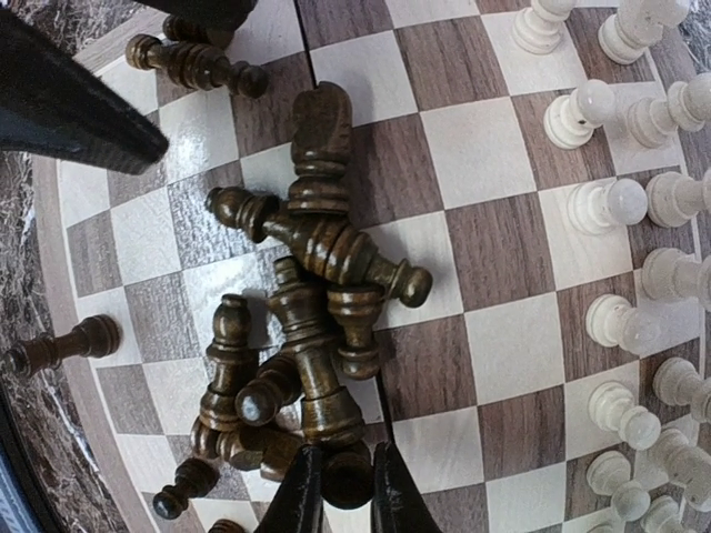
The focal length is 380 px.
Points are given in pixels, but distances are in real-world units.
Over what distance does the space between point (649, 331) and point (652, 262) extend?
3.2cm

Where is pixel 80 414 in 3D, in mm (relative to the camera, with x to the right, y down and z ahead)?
(-124, 69, 140)

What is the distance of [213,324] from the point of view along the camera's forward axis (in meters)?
0.109

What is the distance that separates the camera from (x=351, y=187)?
0.365 feet

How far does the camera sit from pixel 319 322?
0.103m

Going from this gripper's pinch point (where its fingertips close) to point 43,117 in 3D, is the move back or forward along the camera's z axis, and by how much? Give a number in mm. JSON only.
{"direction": "back", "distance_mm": 49}

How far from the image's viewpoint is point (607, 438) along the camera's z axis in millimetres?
102

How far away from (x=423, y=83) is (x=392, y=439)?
0.112 meters

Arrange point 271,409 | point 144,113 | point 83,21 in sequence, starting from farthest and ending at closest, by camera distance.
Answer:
point 83,21 > point 144,113 > point 271,409

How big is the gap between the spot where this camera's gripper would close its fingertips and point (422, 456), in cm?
3.3

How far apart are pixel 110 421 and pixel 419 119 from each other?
0.560 ft

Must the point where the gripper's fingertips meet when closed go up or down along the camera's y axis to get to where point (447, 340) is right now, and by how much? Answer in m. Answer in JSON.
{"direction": "up", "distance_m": 0.030}

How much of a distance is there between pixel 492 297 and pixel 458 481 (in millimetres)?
64

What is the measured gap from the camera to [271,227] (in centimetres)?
10.4

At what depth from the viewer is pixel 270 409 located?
94mm

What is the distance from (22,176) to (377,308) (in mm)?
225

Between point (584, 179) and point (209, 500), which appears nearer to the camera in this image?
point (584, 179)

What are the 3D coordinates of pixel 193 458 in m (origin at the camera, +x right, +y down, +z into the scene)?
(-0.060, 0.075, 0.129)

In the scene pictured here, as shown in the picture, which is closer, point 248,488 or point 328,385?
point 328,385

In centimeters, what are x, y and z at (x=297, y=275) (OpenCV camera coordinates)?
(-1.3, 0.2, 10.4)

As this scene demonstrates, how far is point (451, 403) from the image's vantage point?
4.35 inches

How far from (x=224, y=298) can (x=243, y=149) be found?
48 millimetres

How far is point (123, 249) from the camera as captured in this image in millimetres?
128

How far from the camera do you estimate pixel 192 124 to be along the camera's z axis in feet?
0.392

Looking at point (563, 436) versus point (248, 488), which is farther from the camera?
point (248, 488)

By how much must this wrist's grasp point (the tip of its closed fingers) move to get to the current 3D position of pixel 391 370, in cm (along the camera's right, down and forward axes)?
(1.4, -2.0, 1.9)

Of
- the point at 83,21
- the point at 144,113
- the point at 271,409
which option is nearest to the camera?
the point at 271,409
